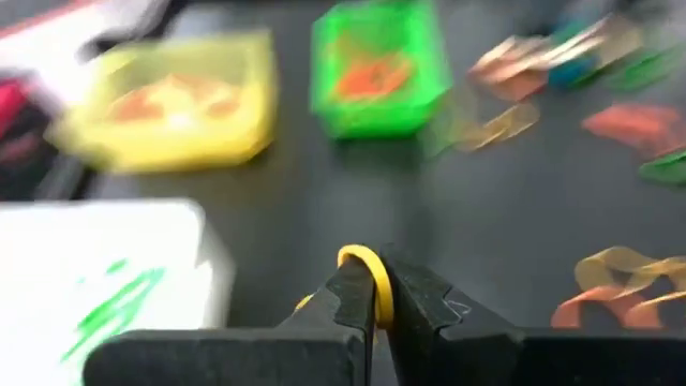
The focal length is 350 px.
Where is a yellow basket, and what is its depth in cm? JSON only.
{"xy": [175, 113], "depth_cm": 36.8}
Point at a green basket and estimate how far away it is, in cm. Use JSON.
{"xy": [389, 27], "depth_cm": 40.6}
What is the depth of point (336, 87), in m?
0.379
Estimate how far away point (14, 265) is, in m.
0.279
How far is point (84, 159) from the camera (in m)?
0.374
